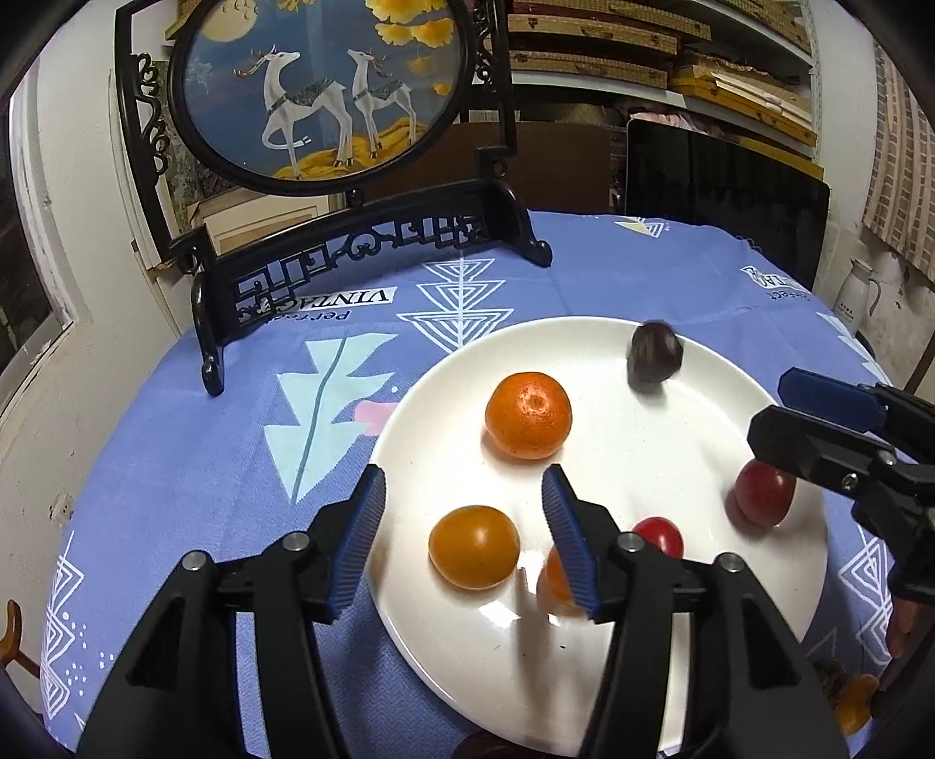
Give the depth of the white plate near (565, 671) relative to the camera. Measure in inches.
About 4.4 inches from the camera.
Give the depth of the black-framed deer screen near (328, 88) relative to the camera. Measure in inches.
About 9.1 inches from the camera.
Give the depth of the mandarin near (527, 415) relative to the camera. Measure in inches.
About 6.8 inches from the camera.
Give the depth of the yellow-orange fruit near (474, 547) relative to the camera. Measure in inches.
About 5.0 inches from the camera.
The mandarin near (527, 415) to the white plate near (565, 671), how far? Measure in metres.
I'd say 0.124 metres.
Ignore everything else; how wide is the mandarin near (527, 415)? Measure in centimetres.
About 4.5 centimetres.
